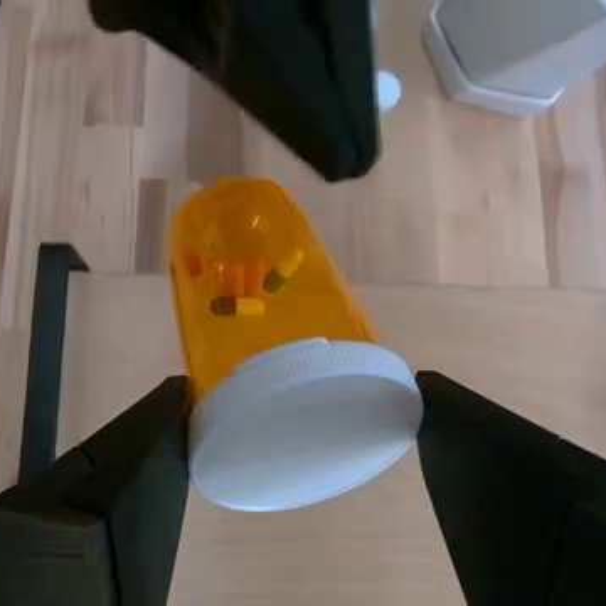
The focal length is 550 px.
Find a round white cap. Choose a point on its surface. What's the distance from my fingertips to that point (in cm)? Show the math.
Where the fingertips would meet: pixel (309, 397), depth ≈ 10.9 cm
Round white cap: pixel (305, 423), depth ≈ 9.6 cm
Forward = object depth - fingertip depth = 9.6 - 10.9 = -1.3 cm
Right of the fingertips ≈ -0.2 cm
Down from the fingertips ≈ 0.2 cm
Total distance = sqrt(forward^2 + right^2 + down^2) = sqrt((-1.3)^2 + (-0.2)^2 + 0.2^2) = 1.3 cm
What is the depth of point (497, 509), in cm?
7.2
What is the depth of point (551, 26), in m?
0.335
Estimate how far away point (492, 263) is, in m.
0.412
